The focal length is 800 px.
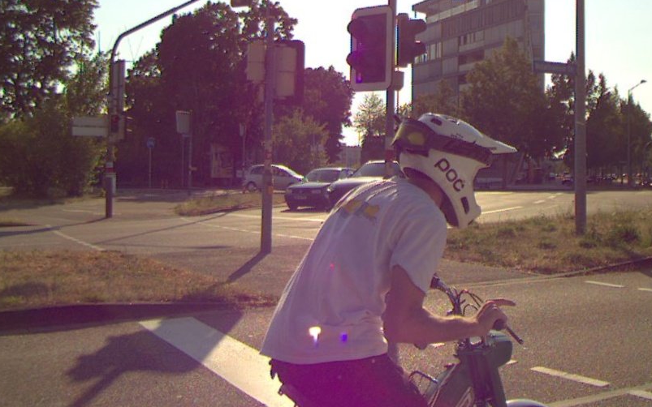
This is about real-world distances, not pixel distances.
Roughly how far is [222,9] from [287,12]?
6.61m

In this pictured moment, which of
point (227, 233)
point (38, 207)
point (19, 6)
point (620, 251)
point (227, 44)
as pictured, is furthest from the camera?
point (19, 6)

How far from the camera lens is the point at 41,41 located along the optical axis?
75.7 meters

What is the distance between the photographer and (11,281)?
817 cm

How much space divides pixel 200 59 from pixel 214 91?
4.67 m

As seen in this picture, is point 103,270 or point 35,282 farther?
point 103,270

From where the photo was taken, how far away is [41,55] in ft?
237

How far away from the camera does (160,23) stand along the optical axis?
7091 cm

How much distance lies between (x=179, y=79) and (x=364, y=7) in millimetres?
58217

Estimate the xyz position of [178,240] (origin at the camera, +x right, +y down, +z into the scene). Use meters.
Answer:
(-2.50, 0.57, 13.61)

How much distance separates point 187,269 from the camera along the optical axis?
946 cm

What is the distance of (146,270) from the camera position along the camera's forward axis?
9.43m

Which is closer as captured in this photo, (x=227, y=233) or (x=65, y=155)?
(x=227, y=233)

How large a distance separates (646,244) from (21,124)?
86.5ft

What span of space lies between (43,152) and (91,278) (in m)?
24.3

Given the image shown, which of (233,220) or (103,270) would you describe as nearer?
(103,270)

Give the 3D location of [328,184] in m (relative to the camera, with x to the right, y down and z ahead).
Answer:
(0.01, -0.06, 2.49)

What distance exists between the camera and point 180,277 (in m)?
8.71

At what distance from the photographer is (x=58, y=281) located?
26.5ft

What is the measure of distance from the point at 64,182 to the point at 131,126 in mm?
31968

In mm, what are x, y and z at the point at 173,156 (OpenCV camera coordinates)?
(-12179, -3659, 63906)

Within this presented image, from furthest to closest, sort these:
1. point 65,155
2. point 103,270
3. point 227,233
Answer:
point 65,155, point 227,233, point 103,270

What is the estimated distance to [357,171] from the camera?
8.29 ft
